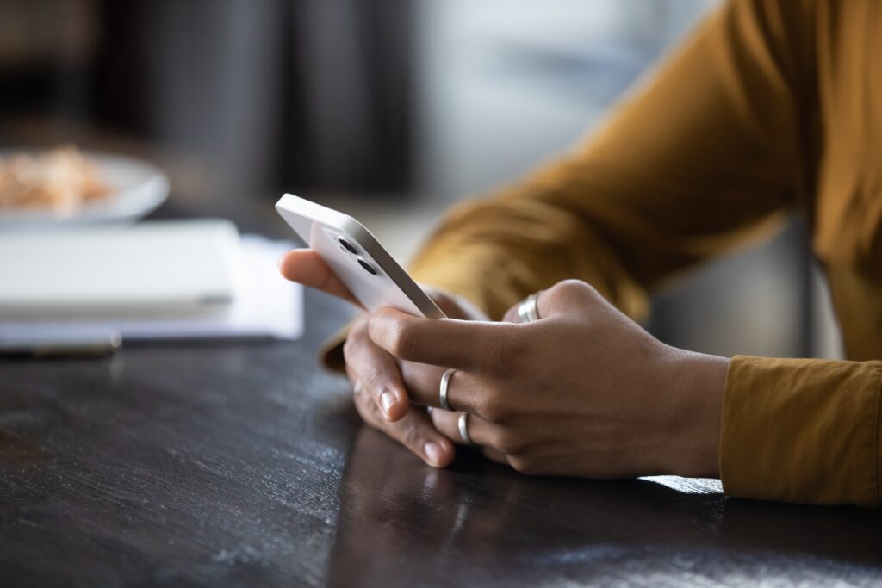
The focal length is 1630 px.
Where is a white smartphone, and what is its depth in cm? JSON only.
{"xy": [356, 257], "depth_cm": 71.6}
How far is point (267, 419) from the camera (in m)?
0.795
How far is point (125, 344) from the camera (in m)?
0.922
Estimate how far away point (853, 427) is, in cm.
69.7
